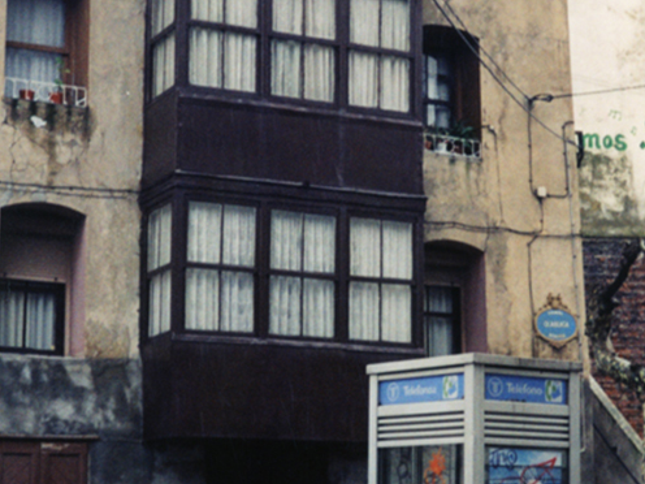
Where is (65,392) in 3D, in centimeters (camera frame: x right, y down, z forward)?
(-323, 190, 1878)

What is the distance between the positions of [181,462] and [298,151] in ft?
14.3

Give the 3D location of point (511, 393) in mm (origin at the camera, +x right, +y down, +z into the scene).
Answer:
(1406, 1126, 10870)

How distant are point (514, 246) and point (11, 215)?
24.3ft

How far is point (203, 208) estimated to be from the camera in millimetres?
18957

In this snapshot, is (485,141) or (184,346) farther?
(485,141)

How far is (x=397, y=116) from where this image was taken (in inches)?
805

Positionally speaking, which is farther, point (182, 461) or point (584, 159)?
point (584, 159)

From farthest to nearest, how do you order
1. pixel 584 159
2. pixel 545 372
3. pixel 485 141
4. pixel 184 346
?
pixel 584 159 → pixel 485 141 → pixel 184 346 → pixel 545 372

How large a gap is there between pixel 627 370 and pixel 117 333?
21.5 feet

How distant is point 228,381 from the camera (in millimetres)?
18624

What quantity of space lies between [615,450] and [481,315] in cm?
355

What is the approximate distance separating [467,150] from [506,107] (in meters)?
0.90

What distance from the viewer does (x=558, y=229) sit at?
22.4m

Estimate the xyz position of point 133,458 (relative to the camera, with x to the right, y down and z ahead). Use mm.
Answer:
(-2410, 2767, 18929)

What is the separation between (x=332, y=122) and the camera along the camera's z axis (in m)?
19.9

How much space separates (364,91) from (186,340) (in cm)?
440

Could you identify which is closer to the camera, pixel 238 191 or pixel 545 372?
pixel 545 372

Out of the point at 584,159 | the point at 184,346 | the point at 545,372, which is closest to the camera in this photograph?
the point at 545,372

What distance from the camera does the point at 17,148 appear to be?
62.4 feet

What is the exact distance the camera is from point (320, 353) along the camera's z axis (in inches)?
758

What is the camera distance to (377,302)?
1993 centimetres

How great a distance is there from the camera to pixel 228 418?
18.5 meters
